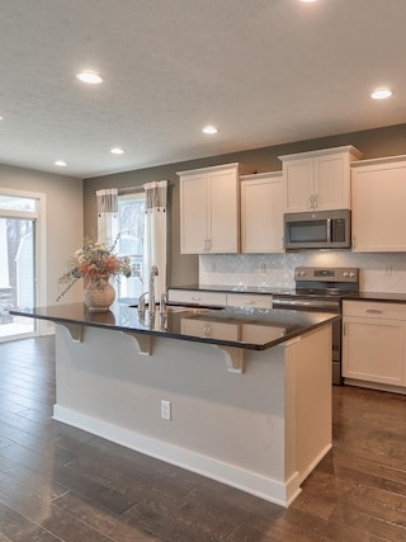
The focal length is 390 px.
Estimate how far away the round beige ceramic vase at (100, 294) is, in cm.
293.0
